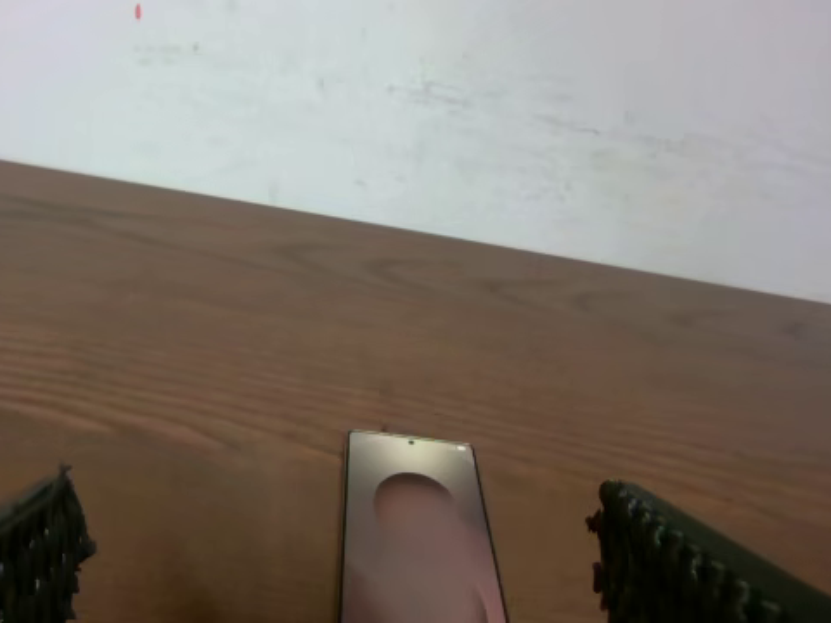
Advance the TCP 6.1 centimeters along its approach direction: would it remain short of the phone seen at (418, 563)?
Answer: Yes
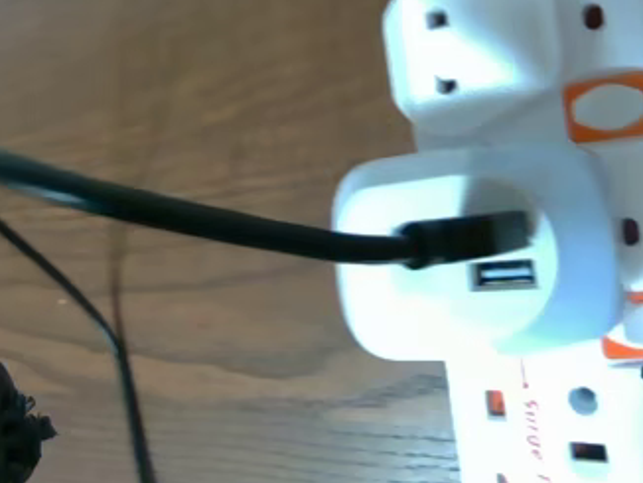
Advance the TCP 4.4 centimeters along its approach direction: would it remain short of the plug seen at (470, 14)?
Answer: Yes
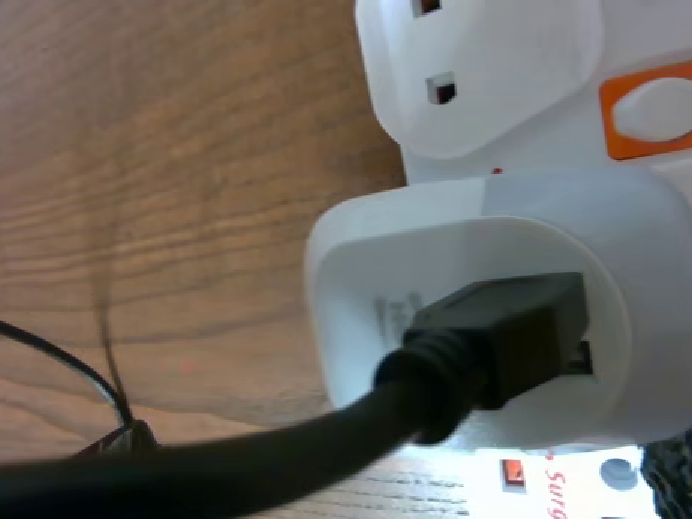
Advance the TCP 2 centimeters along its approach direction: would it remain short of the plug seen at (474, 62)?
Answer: Yes
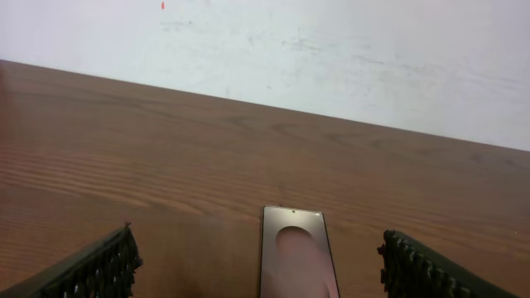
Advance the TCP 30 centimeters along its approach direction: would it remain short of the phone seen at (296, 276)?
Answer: No
